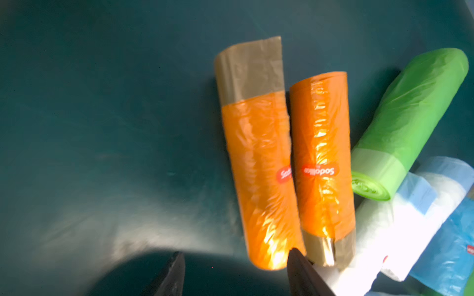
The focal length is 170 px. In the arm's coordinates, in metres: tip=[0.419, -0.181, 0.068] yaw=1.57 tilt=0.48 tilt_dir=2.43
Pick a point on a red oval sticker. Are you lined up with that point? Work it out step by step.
Red oval sticker: pixel (319, 170)
Where the gripper would land: (215, 213)
Gap right in the picture ≈ 0.070 m
Gap up in the picture ≈ 0.038 m
Picture right, in the arm's axes = (cos(yaw), sin(yaw)) = (cos(1.57), sin(1.57)) = (0.001, 1.000)
Picture up, in the arm's axes = (-sin(yaw), cos(yaw)) = (-1.000, 0.001)
Move = gap right * picture right + gap up * picture up = 0.070 * (0.001, 1.000) + 0.038 * (-1.000, 0.001) = (-0.038, 0.070) m
Target = tip + move = (0.419, -0.181) + (-0.038, 0.070) = (0.381, -0.111) m
Distance to move = sqrt((-0.038)^2 + 0.070^2) = 0.080 m
Lined up (within 0.02 m)? 0.080 >= 0.02, so no
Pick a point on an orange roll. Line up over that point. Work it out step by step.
Orange roll: pixel (321, 128)
Where the gripper would land: (215, 213)
Gap right in the picture ≈ 0.068 m
Gap up in the picture ≈ 0.067 m
Picture right, in the arm's axes = (cos(yaw), sin(yaw)) = (cos(1.57), sin(1.57)) = (0.001, 1.000)
Picture up, in the arm's axes = (-sin(yaw), cos(yaw)) = (-1.000, 0.001)
Move = gap right * picture right + gap up * picture up = 0.068 * (0.001, 1.000) + 0.067 * (-1.000, 0.001) = (-0.067, 0.068) m
Target = tip + move = (0.419, -0.181) + (-0.067, 0.068) = (0.352, -0.113) m
Distance to move = sqrt((-0.067)^2 + 0.068^2) = 0.095 m
Lined up to begin with (within 0.02 m)? 0.095 >= 0.02, so no
